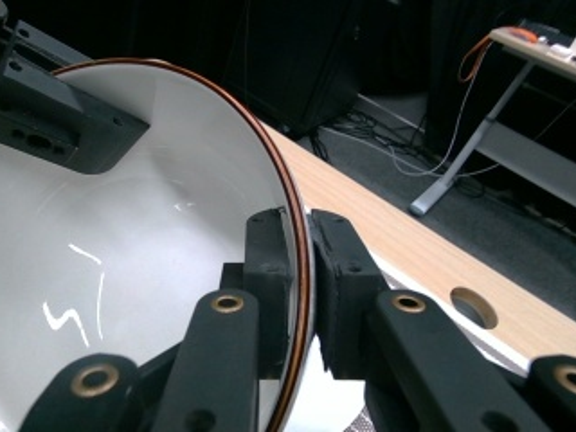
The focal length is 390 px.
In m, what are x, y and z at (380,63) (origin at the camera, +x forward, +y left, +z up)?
(2.129, -0.492, 0.815)

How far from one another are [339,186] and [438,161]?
1815 millimetres

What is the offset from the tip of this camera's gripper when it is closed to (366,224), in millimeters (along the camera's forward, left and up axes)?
(334, -86, -3)

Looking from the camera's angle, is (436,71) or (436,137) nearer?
(436,71)

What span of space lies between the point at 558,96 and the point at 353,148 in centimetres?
85.1

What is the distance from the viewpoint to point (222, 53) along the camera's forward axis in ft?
5.453

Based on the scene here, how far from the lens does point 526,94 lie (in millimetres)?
1676

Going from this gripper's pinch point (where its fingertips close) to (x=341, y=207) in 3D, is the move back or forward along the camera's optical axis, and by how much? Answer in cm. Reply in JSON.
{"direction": "forward", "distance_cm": 34.2}

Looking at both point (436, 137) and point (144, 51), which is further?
point (436, 137)

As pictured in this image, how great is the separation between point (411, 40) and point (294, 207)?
87.24 inches

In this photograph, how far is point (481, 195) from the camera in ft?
6.949

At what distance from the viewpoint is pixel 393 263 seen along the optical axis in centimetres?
41.0

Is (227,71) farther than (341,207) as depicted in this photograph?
Yes

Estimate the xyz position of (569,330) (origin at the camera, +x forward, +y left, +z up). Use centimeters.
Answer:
(42.6, -29.2, -11.9)

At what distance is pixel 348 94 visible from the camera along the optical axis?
2.027 metres

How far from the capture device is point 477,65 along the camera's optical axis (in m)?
1.542

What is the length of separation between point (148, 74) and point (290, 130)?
1.781m

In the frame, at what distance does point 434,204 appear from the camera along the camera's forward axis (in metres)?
1.851

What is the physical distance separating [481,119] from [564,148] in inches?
13.40

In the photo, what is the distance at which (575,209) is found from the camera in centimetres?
201.0

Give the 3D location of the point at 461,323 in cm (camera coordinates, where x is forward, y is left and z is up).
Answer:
(37.5, -16.0, -10.0)

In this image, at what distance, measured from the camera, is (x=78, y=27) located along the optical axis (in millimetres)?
1303

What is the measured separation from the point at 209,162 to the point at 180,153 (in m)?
0.010

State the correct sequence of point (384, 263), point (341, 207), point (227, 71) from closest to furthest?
point (384, 263) < point (341, 207) < point (227, 71)

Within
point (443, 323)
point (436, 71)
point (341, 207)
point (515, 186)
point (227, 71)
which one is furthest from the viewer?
point (515, 186)

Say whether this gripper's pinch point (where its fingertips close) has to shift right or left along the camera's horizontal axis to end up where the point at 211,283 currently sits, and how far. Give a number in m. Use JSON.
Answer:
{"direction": "left", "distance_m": 0.026}

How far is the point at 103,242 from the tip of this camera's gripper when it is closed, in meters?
0.068
